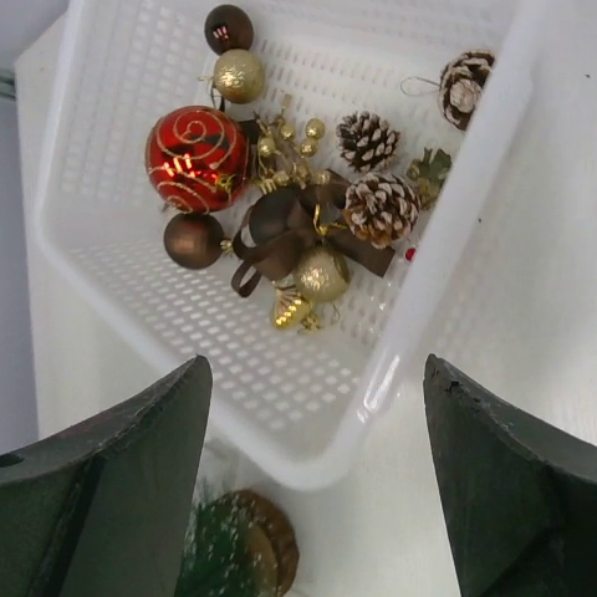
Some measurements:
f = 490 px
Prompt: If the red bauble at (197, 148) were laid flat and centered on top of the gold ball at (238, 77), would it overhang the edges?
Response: yes

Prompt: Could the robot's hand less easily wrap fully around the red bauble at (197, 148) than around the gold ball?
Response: yes

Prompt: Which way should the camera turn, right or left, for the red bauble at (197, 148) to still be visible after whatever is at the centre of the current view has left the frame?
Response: left

